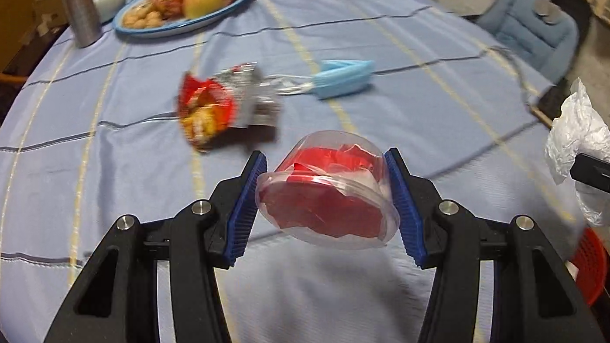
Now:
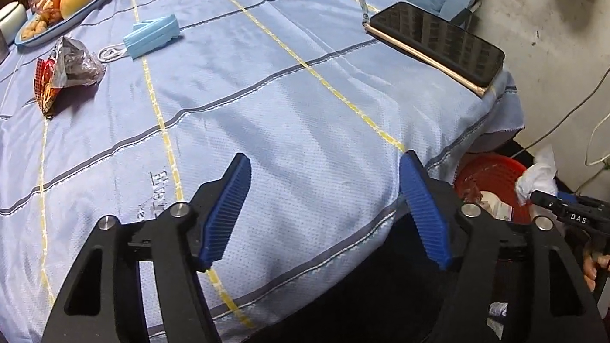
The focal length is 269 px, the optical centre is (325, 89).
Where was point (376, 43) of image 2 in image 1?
[538, 125]
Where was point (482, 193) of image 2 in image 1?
hidden
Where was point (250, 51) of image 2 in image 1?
[450, 118]
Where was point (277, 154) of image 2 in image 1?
hidden
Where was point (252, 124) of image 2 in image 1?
[478, 198]
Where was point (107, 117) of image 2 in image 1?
hidden
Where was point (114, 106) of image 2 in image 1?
hidden
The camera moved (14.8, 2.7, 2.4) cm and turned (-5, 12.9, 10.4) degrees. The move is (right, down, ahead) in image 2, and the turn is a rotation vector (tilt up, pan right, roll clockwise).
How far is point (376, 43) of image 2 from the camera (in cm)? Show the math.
Same point in image 1: (538, 125)
Lens distortion: too large to triangulate
Estimated depth ≈ 28.6 cm
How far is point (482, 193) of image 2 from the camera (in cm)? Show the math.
Same point in image 1: hidden, so can't triangulate
Estimated depth ≈ 41.3 cm
